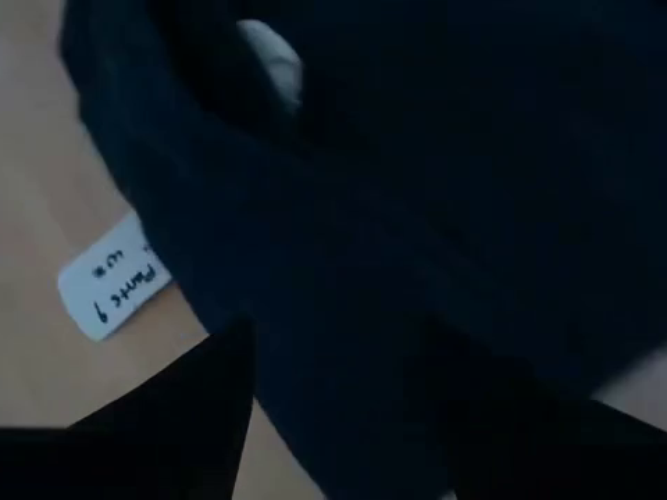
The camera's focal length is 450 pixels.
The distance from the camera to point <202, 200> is 16.2 cm.
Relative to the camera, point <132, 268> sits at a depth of 17.2 cm.
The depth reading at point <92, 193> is 18.1 cm.
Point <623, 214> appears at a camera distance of 13.3 cm.
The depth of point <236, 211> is 15.9 cm.
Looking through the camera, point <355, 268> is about 14.9 cm away.
